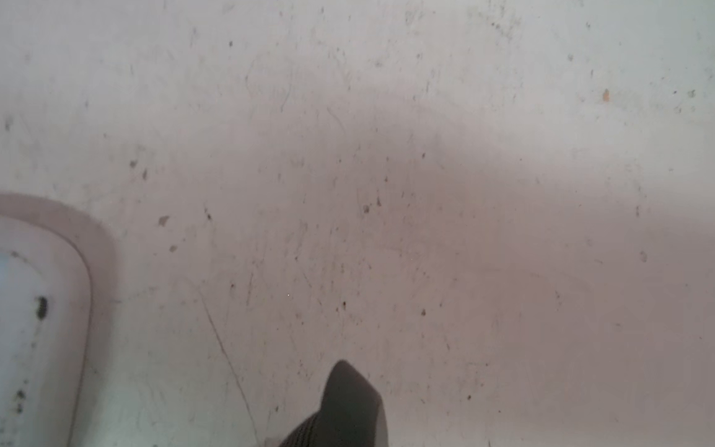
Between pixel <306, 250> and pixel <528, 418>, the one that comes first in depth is pixel <306, 250>.
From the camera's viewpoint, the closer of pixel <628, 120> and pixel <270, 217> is pixel <270, 217>.
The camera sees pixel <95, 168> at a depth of 13.5 centimetres.
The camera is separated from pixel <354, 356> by 15.9 centimetres.
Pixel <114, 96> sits 14.1 centimetres from the camera.
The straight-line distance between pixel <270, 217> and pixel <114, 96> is 6.6 centimetres.
